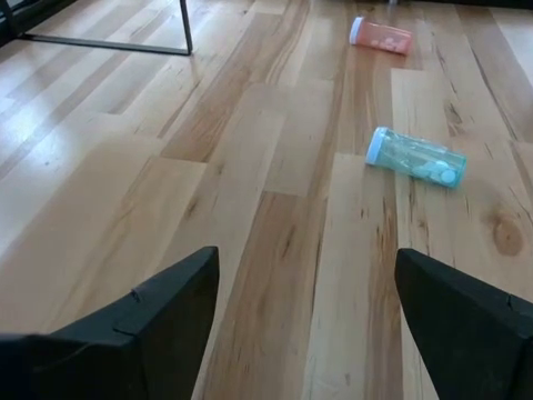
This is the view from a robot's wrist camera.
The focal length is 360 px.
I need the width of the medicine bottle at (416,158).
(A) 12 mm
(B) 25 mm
(B)
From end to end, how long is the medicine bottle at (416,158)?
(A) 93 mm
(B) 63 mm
(B)
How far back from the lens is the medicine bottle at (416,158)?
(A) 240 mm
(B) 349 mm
(A)
